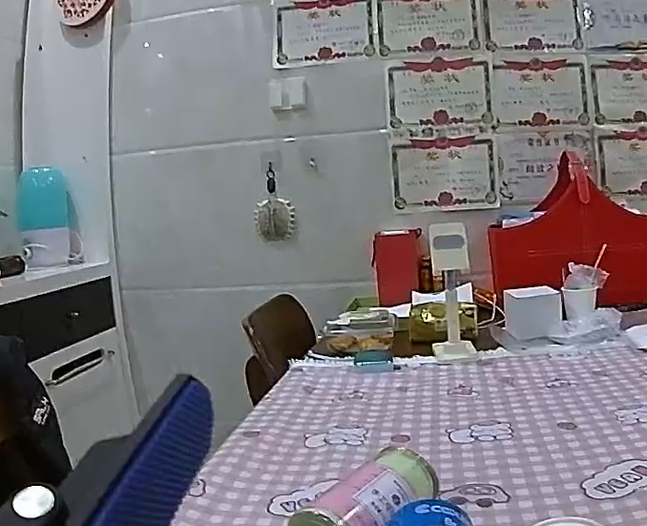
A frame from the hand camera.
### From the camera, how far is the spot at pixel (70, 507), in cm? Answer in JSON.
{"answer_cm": 8.1}

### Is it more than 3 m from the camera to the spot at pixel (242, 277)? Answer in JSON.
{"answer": false}

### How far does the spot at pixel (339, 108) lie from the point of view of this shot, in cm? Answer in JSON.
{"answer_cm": 153.8}

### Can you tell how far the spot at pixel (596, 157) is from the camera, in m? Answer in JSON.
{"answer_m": 1.413}

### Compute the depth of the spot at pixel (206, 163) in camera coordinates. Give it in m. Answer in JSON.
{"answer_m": 1.629}

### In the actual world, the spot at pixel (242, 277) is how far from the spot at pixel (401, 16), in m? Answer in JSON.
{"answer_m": 0.834}

